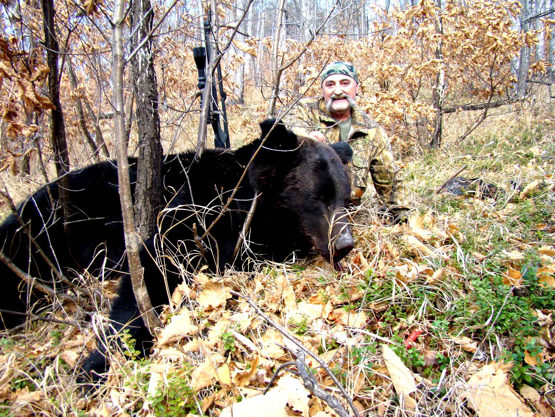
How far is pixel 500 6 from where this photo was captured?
20.1 feet

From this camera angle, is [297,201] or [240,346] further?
[297,201]

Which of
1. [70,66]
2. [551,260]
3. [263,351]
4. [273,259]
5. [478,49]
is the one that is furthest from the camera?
[478,49]

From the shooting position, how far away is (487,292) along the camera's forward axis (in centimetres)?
218

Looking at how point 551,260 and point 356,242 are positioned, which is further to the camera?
point 356,242

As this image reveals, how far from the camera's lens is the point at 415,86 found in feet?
22.2

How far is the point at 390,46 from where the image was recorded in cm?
705

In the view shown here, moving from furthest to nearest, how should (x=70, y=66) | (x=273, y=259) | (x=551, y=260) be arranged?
(x=70, y=66), (x=273, y=259), (x=551, y=260)

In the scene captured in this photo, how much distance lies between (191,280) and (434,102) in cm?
652

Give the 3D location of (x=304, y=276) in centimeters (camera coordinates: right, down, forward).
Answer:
(23, 57, 290)

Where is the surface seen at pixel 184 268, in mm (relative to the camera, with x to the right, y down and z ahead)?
(-757, 491, 2793)

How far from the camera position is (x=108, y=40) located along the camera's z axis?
80.7 inches

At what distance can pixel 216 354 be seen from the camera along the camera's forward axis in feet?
6.55

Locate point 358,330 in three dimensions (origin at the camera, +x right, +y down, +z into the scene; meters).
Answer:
(0.50, 0.75, 2.12)

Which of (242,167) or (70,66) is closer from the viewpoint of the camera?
(242,167)

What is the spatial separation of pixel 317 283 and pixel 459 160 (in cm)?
456

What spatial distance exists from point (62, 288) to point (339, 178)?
8.75ft

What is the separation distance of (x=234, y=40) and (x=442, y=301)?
7.67 feet

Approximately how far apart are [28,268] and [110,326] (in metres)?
0.93

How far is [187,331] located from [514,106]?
930 cm

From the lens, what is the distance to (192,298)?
2586mm

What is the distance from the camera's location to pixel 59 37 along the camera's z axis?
3219 mm

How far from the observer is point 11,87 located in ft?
8.20
